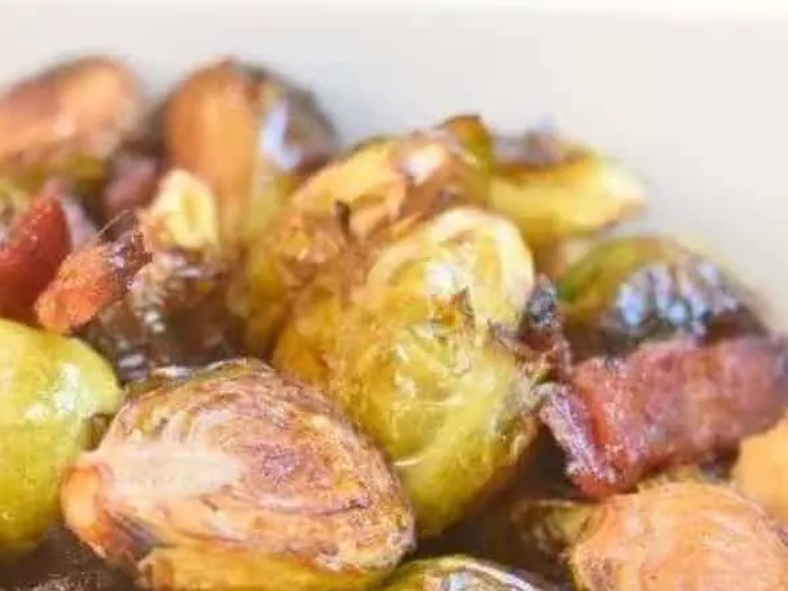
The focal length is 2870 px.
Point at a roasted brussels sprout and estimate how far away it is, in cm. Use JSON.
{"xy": [240, 499], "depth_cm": 26.0}
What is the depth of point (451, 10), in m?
0.32
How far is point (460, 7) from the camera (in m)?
0.32
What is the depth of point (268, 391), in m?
0.27
